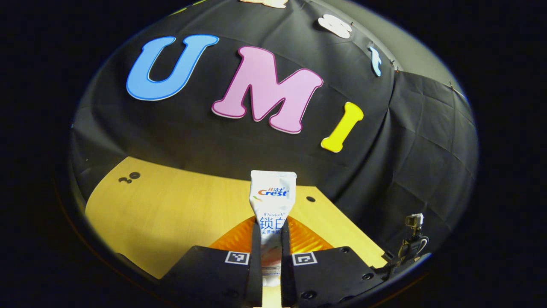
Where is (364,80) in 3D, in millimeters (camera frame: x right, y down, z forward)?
(476, -465, 491)

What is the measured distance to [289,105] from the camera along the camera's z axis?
1.580 feet

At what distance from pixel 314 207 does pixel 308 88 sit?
59.2cm

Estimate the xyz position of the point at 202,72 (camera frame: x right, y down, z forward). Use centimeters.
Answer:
(-22.7, -31.2, 31.6)

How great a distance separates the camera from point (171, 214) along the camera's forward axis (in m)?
0.295

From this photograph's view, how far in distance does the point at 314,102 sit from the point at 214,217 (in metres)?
0.603

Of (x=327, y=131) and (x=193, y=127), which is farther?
(x=327, y=131)

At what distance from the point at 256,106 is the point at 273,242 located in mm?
458

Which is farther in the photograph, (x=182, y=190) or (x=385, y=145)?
(x=385, y=145)

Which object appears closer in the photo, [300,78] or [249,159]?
[300,78]

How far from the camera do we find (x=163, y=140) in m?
0.405

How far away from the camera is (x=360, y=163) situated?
79.8cm

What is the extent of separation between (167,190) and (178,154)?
17.7 cm

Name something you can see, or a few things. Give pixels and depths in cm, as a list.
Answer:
- desktop (171, 213): 29.9 cm

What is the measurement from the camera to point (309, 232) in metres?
0.101

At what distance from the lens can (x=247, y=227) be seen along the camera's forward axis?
112 mm

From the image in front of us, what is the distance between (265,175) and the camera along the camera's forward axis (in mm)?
143

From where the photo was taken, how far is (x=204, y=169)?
54.2 cm
